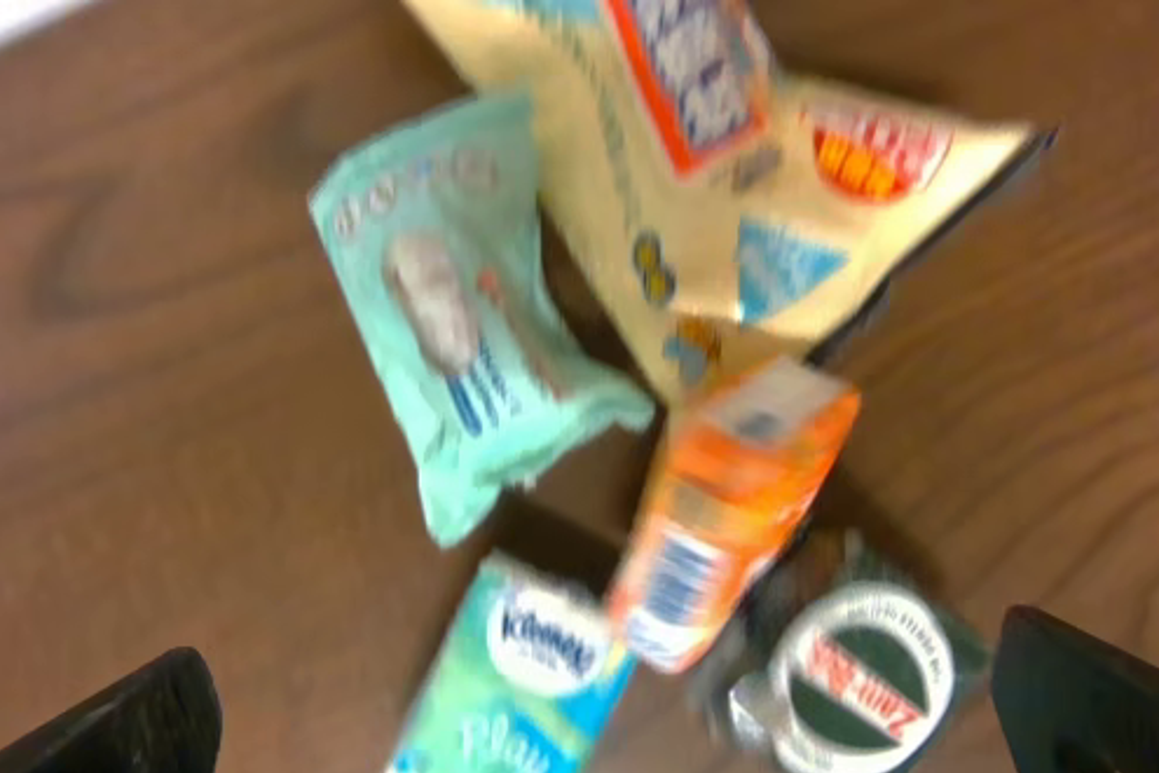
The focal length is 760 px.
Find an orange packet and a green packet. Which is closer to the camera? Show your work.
Orange packet: at (755, 443), depth ≈ 15.8 cm
Green packet: at (530, 675), depth ≈ 21.4 cm
Compare the depths: 15.8 < 21.4
Closer: orange packet
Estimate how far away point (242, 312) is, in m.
0.26
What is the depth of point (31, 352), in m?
0.26
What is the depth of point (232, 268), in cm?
25.9
